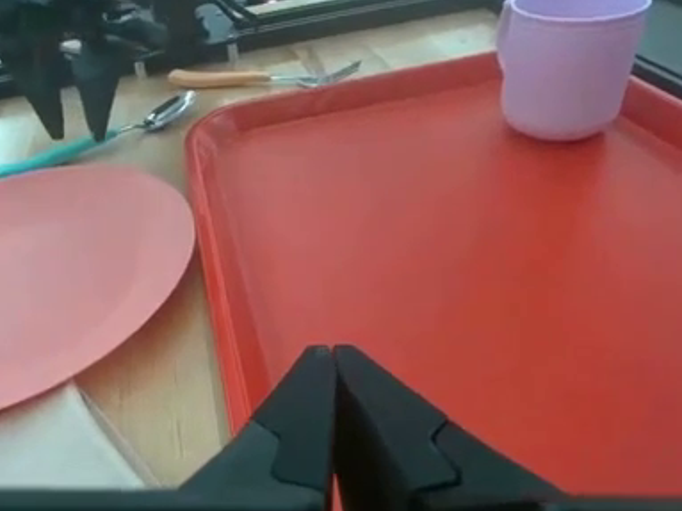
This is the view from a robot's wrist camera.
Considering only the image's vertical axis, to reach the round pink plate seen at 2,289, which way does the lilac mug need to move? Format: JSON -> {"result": "down"}
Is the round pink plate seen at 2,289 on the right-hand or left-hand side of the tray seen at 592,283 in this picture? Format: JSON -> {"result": "left"}
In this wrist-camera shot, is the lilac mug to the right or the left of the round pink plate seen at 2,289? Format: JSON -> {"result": "right"}
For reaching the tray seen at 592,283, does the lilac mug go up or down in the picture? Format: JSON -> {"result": "down"}
